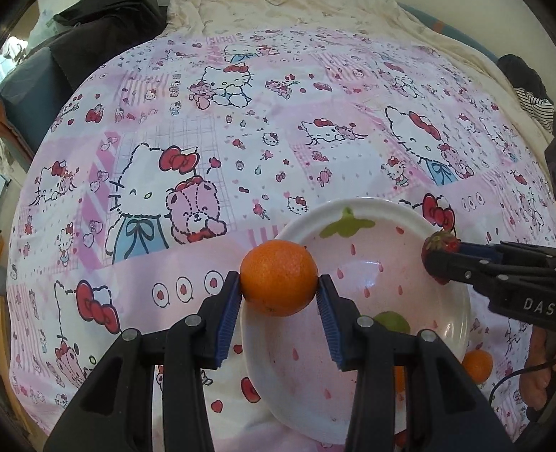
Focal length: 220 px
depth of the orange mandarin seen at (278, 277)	0.10 metres.
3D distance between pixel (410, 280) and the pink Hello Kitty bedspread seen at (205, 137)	0.25 metres.
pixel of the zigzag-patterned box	Can't see any zigzag-patterned box.
